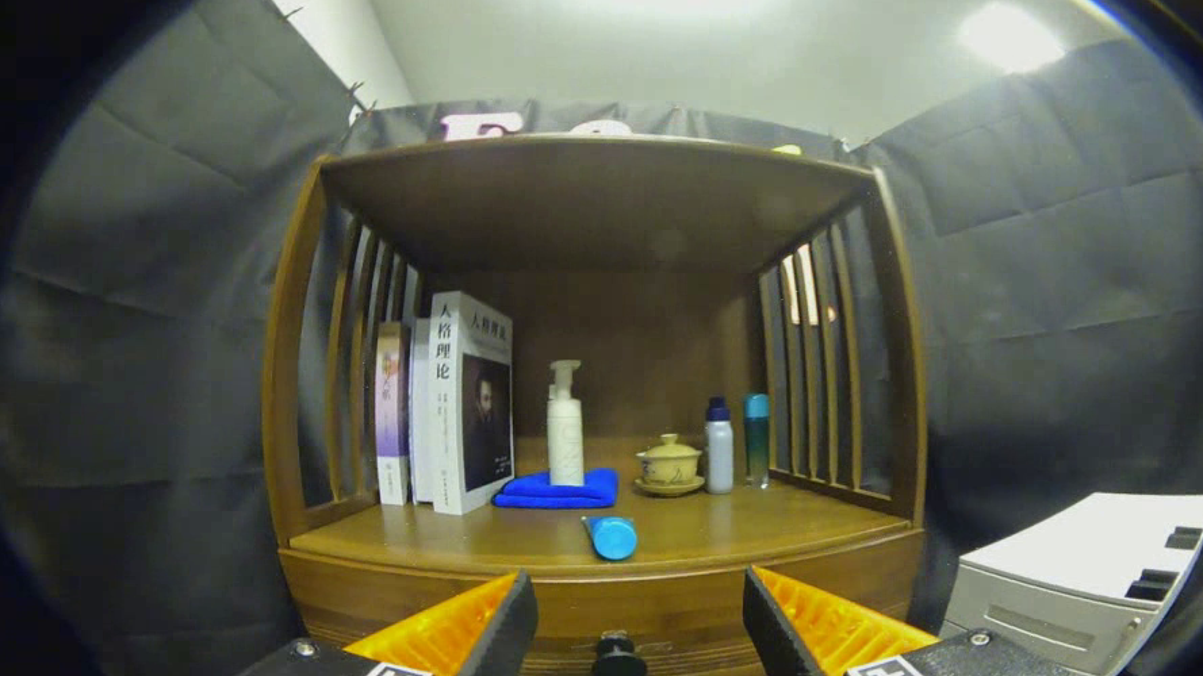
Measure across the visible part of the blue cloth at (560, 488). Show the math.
True span ≈ 13.0 cm
Edges: (504, 488), (617, 488)
Span in the image = 617 - 504 = 113 px
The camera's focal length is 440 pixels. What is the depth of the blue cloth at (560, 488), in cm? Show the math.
Depth = focal length · true span / span in the image = 440 · 13.0 / 113 = 50.6 cm
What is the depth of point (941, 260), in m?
1.005
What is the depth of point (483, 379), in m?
0.506
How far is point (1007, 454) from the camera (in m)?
0.800
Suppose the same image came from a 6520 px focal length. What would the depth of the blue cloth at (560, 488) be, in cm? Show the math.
Depth = focal length · true span / span in the image = 6520 · 13.0 / 113 = 750.1 cm
